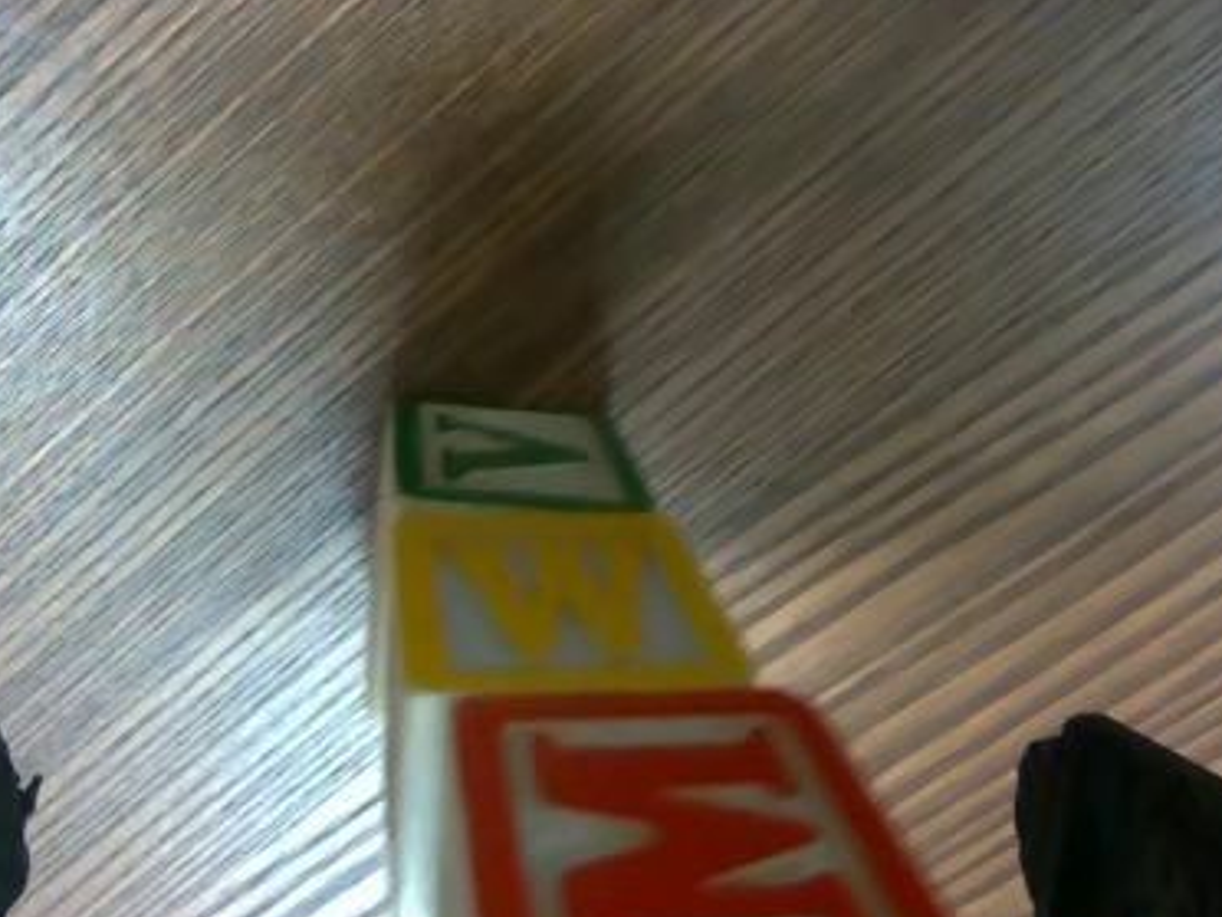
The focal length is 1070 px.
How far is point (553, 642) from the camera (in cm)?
9.1
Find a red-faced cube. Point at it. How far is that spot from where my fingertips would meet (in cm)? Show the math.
Where the fingertips would meet: pixel (526, 774), depth ≈ 9.5 cm
Red-faced cube: pixel (671, 856), depth ≈ 6.8 cm
Ahead = object depth − fingertip depth = 6.8 − 9.5 = -2.7 cm
Right of the fingertips ≈ 1.0 cm
Down from the fingertips ≈ -0.4 cm
Total distance = √(ahead² + right² + down²) = √((-2.7)² + 1.0² + (-0.4)²) = 2.9 cm
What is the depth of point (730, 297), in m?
0.139
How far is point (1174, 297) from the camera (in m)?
0.148
